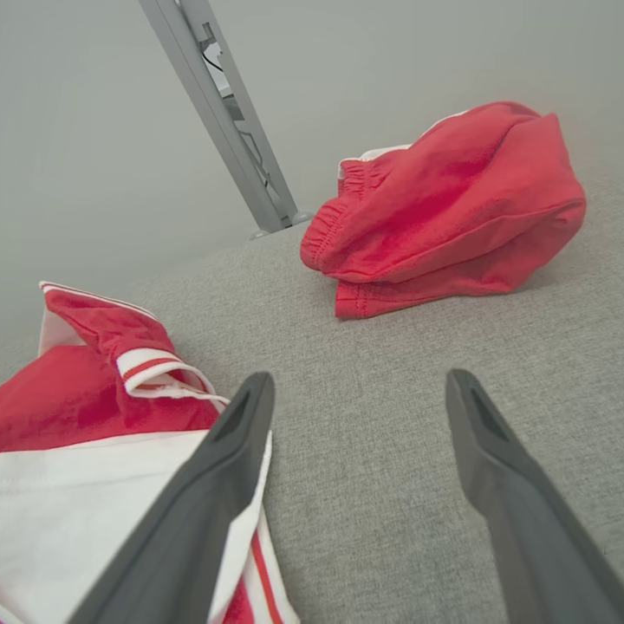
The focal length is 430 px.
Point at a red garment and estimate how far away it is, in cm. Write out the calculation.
Position in the image: (456, 211)
Edge pixels: (309, 266), (572, 170)
Apparent span = sqrt((572 - 309)**2 + (266 - 170)**2) = 280 px
Real span ~ 13.2 cm
Depth = focal length * real span / apparent span = 430 * 13.2 / 280 = 20.3 cm
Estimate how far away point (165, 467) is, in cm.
17.4
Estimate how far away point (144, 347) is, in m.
0.18
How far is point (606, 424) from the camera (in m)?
0.15
